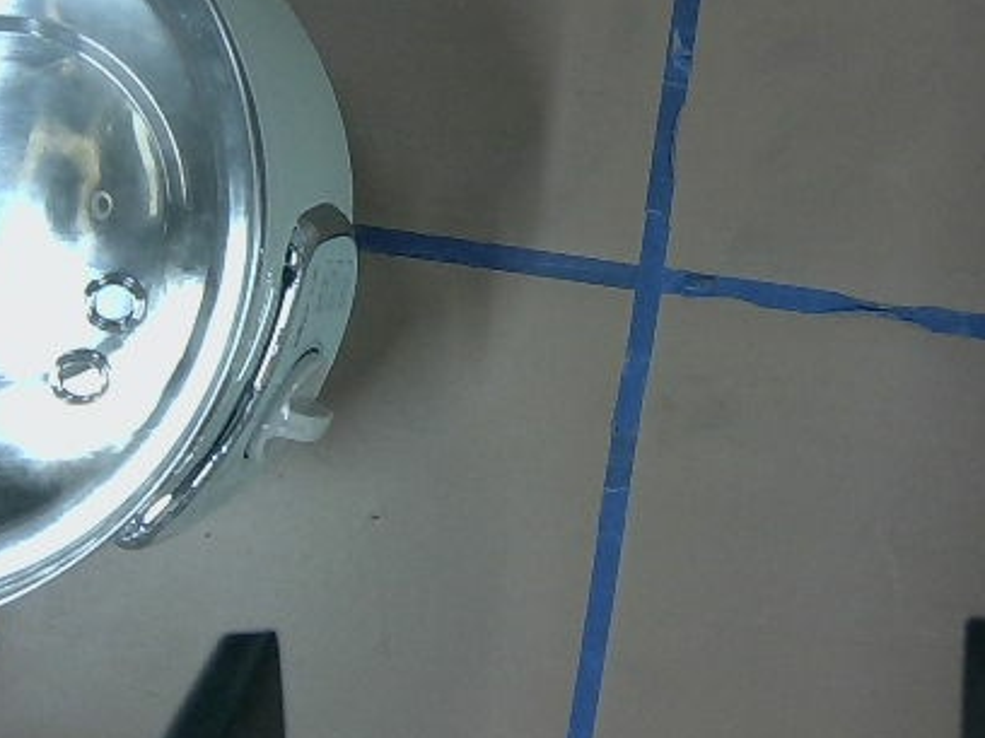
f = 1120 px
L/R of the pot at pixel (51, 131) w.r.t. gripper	Left
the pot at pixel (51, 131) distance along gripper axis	25 centimetres
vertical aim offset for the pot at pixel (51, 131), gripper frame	Up: 8 centimetres
